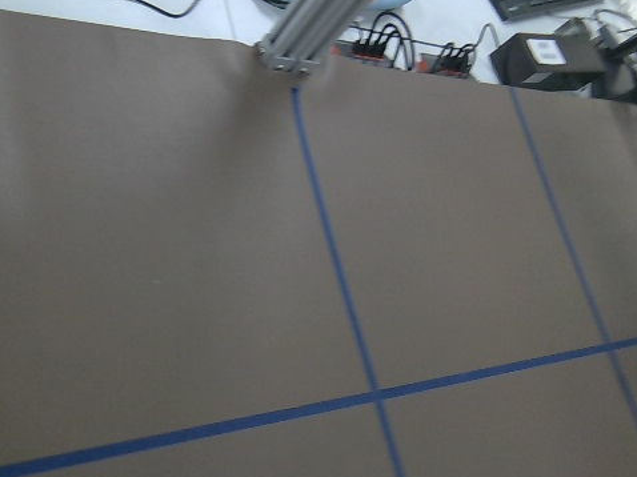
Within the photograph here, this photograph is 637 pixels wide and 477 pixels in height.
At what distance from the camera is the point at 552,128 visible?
33.25 inches

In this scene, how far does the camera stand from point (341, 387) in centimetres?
55.7

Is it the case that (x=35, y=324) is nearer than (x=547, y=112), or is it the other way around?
(x=35, y=324)

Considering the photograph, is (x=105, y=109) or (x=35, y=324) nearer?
(x=35, y=324)

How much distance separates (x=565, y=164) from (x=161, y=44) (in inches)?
20.85

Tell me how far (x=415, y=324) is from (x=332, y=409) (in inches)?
5.33

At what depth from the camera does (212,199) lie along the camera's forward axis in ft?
1.884

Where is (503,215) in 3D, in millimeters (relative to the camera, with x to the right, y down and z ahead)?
(214, -27, 735)

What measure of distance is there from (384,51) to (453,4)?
10.03 inches

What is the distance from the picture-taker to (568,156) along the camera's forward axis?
83.4cm

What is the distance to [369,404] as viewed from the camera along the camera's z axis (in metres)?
0.554

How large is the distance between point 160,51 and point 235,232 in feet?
0.678

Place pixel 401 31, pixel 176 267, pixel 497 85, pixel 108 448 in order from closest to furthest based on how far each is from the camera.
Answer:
pixel 108 448 → pixel 176 267 → pixel 497 85 → pixel 401 31

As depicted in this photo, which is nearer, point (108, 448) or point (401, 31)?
point (108, 448)

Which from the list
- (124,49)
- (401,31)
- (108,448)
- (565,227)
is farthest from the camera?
(401,31)

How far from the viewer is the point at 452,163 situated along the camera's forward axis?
28.89 inches

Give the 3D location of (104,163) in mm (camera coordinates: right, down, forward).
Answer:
(-191, -67, 542)

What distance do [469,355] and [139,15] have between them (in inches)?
20.50

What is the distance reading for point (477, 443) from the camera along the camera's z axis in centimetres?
59.7

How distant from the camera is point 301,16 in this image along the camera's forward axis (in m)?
0.579

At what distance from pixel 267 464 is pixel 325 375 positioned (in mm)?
99

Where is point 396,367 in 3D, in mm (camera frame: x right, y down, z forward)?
(74, 122, 594)

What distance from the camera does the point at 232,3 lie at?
0.770 m
